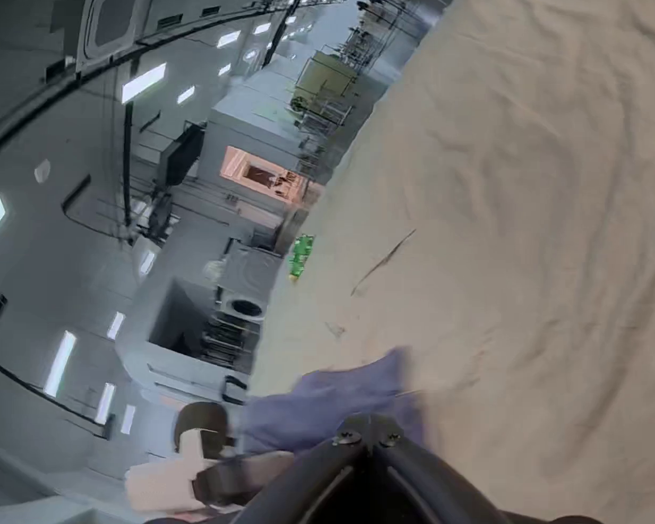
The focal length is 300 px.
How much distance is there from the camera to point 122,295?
649.4 cm

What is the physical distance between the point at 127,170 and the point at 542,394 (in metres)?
6.734

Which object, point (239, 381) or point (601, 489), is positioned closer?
point (601, 489)

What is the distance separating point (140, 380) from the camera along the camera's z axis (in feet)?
19.927

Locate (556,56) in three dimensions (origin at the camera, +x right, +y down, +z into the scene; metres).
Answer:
(0.243, -0.244, 0.220)

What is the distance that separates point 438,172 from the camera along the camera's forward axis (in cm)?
39.0

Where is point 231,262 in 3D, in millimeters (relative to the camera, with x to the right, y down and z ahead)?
(-980, -5, 2983)

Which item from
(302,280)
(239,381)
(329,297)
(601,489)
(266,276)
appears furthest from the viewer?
(266,276)

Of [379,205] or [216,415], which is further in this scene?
[216,415]

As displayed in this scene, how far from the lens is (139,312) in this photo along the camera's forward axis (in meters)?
6.250

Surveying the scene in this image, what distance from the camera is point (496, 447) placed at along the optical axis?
0.527 feet

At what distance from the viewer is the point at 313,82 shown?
19.646 ft

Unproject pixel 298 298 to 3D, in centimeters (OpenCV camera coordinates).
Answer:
(-9.1, 10.8, 91.1)

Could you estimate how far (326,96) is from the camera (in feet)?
18.551

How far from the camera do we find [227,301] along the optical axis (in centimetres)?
305.2

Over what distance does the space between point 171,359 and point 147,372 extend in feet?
2.874

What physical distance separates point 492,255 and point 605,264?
111 millimetres

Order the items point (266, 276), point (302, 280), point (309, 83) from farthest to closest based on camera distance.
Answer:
1. point (309, 83)
2. point (266, 276)
3. point (302, 280)

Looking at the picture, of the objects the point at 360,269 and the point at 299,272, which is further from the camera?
the point at 299,272

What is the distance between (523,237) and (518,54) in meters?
0.288

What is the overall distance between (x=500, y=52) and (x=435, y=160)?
207 mm

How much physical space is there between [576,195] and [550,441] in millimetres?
180

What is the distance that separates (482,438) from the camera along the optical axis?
175 mm
